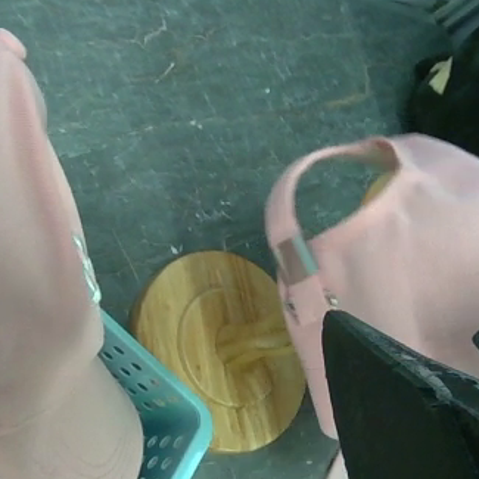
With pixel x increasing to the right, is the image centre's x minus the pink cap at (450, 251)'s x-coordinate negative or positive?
negative
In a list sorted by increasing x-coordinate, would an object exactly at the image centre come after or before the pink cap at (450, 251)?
before
